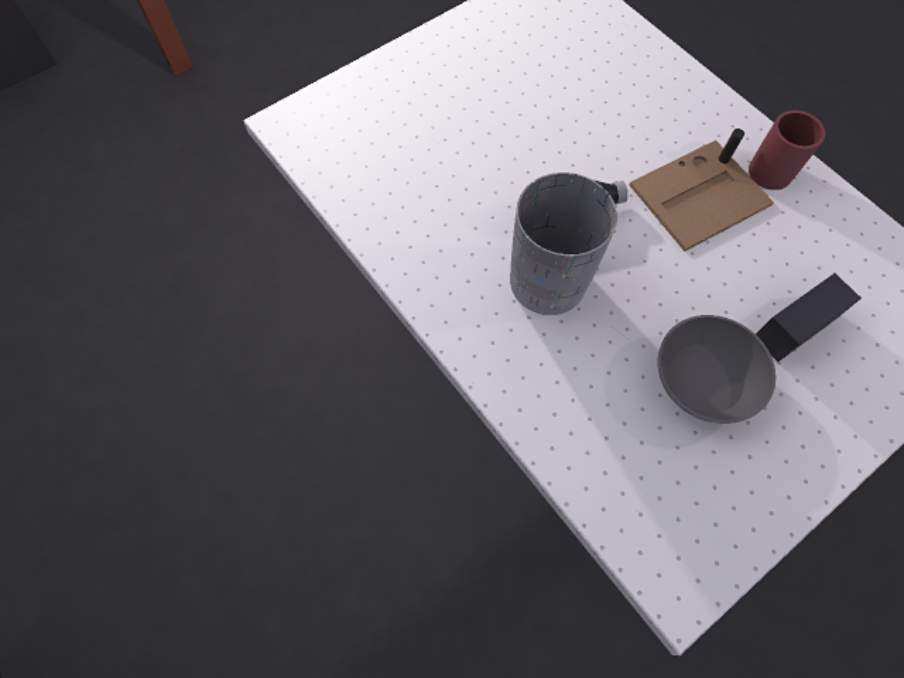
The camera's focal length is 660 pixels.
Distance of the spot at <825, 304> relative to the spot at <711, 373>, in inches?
6.3

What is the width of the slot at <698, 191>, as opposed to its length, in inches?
0.8

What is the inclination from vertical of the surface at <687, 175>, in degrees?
90

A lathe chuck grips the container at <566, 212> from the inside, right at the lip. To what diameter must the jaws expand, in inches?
4.3

